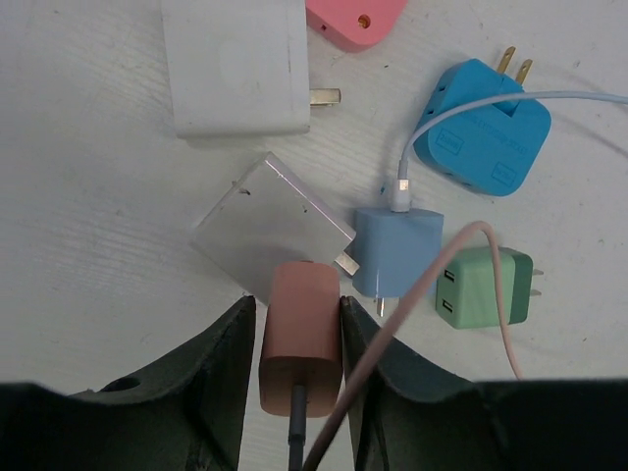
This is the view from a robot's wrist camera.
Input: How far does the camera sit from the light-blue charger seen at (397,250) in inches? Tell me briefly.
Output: That's 7 inches.
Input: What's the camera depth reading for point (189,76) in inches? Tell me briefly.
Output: Depth: 6 inches.
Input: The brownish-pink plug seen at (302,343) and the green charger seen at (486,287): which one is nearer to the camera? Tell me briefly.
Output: It's the brownish-pink plug.
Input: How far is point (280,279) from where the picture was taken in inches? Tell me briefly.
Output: Approximately 6 inches.
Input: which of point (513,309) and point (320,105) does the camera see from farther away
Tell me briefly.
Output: Probably point (513,309).
